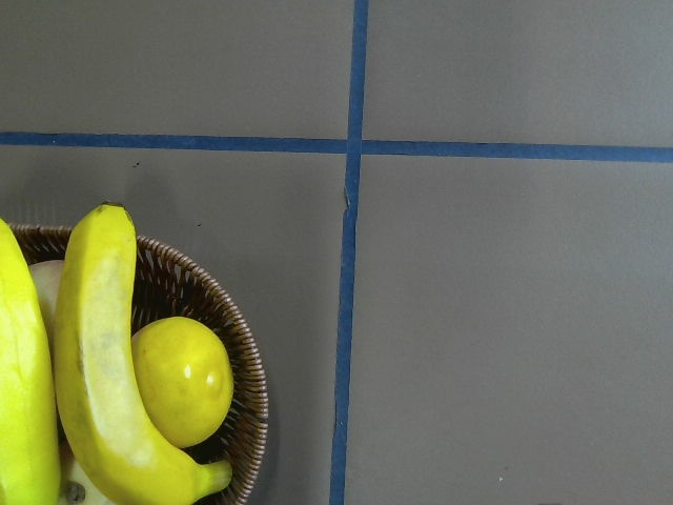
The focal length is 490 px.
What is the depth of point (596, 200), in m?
0.335
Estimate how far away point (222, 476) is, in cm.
30.3
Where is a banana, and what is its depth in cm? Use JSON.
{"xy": [131, 463], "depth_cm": 24.5}
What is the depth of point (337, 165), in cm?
34.8
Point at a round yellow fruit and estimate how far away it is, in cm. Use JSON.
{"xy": [181, 360], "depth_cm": 27.7}
